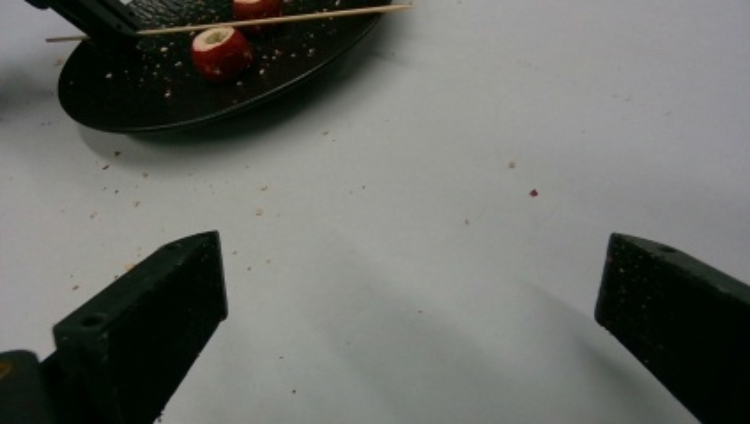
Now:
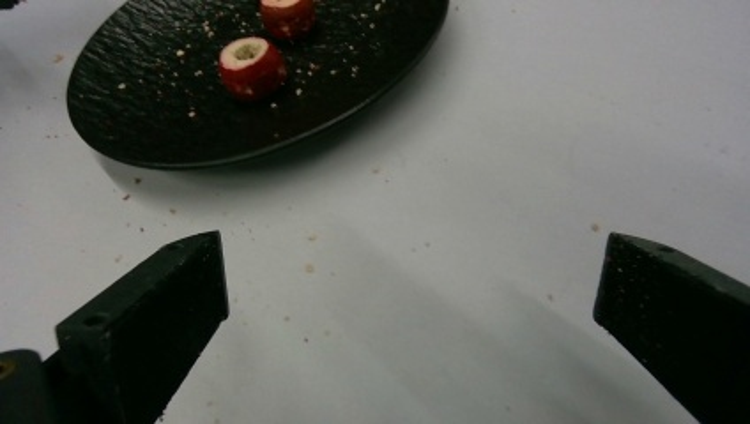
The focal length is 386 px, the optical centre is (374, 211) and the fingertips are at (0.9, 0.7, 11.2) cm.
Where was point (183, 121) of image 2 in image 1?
[159, 99]
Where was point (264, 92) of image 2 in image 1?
[231, 73]
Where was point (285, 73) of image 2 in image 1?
[251, 57]
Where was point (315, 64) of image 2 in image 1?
[279, 50]
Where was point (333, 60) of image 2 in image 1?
[294, 46]
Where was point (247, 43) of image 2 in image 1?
[217, 32]
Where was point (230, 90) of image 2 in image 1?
[201, 72]
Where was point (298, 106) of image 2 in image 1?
[259, 81]
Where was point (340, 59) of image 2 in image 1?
[301, 44]
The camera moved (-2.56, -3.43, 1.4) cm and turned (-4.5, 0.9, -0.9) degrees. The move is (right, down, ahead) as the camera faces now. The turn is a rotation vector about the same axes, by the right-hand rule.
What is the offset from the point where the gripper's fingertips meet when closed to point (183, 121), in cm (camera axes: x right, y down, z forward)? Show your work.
Same point in image 1: (159, 99)
Lens distortion: small
With the camera's turn undone = (159, 99) rotated by (4.5, -0.9, 0.9) degrees = (147, 61)
Parallax in y = 61 - 121 = -60 px
Pixels from centre = 61 - 211 = -150 px
Depth = (focal length · move down - pixels from centre · move ahead) / parallax = (386 · (-3.43) - (-150) · 1.4) / (-60) = (-1323.98 - (-210)) / (-60) = -1113.98 / (-60) = 18.6 cm
Right of the camera = (x - centre x) · depth / focal length = (183 - 374) · 18.6 / 386 = -9.2 cm
Down from the camera = (y - centre y) · depth / focal length = (121 - 211) · 18.6 / 386 = -4.3 cm
From the fingertips = (right, down, depth) - fingertips = (-9.2, -4.3, 18.6) - (0.9, 0.7, 11.2) = (-10.1, -5.0, 7.4) cm
If I closed now, would that point be between the fingertips? no
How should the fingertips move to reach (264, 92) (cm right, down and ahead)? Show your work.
Same point in image 1: (231, 73)
Lens distortion: small
With the camera's turn undone = (231, 73) rotated by (4.5, -0.9, 0.9) degrees = (222, 34)
Parallax in y = 34 - 92 = -58 px
Pixels from centre = 34 - 211 = -177 px
Depth = (focal length · move down - pixels from centre · move ahead) / parallax = (386 · (-3.43) - (-177) · 1.4) / (-58) = (-1323.98 - (-247.8)) / (-58) = -1076.18 / (-58) = 18.6 cm
Right of the camera = (x - centre x) · depth / focal length = (264 - 374) · 18.6 / 386 = -5.3 cm
Down from the camera = (y - centre y) · depth / focal length = (92 - 211) · 18.6 / 386 = -5.7 cm
From the fingertips = (right, down, depth) - fingertips = (-5.3, -5.7, 18.6) - (0.9, 0.7, 11.2) = (-6.2, -6.4, 7.4) cm
If I closed now, would that point be between the fingertips? no
